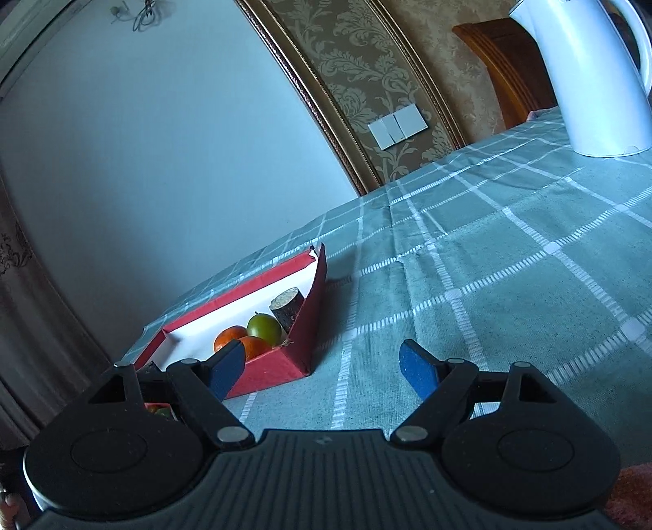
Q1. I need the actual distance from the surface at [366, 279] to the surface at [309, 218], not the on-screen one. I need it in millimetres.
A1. roughly 672 mm

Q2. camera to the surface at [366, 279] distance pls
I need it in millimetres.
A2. Looks like 314 mm.

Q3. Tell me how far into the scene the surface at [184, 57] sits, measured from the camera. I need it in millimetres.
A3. Approximately 741 mm.

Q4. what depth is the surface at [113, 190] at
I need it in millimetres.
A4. 863 mm, roughly.

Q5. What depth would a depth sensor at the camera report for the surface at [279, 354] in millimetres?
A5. 217 mm or so.

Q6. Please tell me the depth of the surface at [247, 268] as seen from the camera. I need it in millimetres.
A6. 657 mm.

